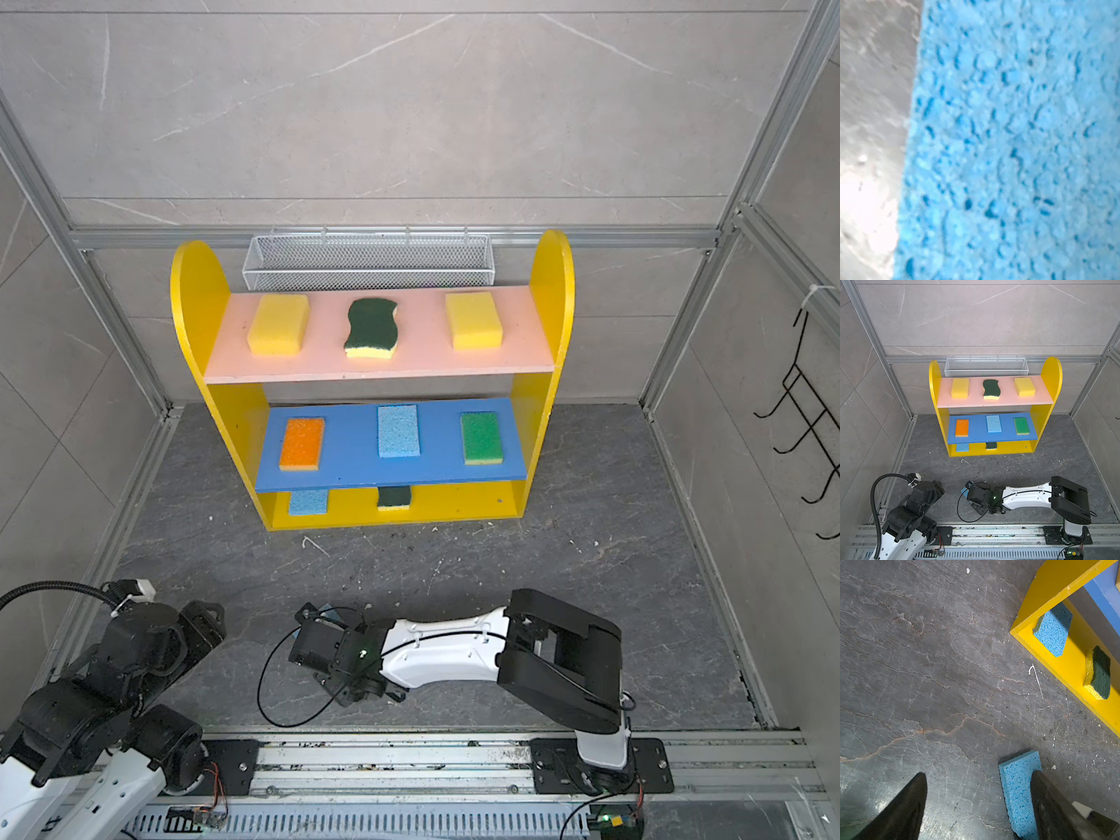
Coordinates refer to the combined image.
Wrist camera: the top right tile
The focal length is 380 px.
**Question:** What's the depth to the light blue sponge at (1078, 126)? (Unit: inches) Digits only.
**Answer:** 3.1

**Question:** Depth of the spot at pixel (1087, 274) from the viewer? (Unit: inches) Digits only.
**Answer:** 3.0

**Question:** How far does the spot at pixel (1020, 100) lie from the point of view of this shot? (Unit: inches) Digits only.
**Answer:** 3.2

**Question:** Does the spot at pixel (1076, 5) lie beyond 2 inches of the camera?
**Answer:** yes

**Question:** Estimate the distance that separates the spot at pixel (942, 221) and the light blue sponge at (1078, 126). (Unit: inches) Digits only.
**Answer:** 1.3

**Question:** How far back from the lens is the spot at pixel (1073, 197)? (Unit: inches) Digits only.
**Answer:** 3.1

**Question:** The spot at pixel (943, 1): more than 7.2 inches from the lens or not?
**Answer:** no

